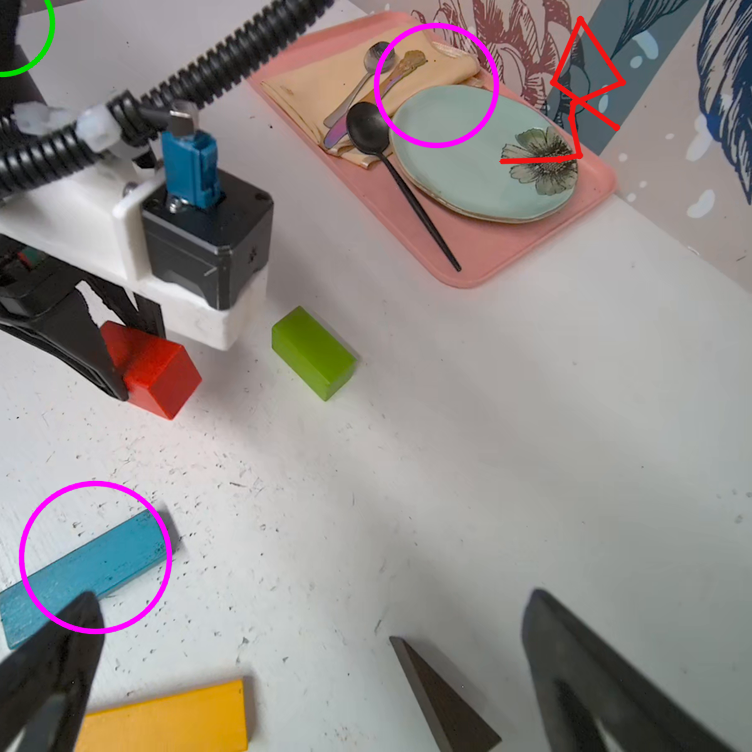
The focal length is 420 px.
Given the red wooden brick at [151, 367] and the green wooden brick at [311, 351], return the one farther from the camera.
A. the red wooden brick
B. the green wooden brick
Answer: B. the green wooden brick
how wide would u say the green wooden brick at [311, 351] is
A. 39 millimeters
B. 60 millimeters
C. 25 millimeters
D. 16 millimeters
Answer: A. 39 millimeters
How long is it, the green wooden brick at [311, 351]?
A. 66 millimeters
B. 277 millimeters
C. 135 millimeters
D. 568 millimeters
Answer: A. 66 millimeters
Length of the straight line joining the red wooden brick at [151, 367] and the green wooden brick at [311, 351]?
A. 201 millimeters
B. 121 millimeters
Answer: B. 121 millimeters
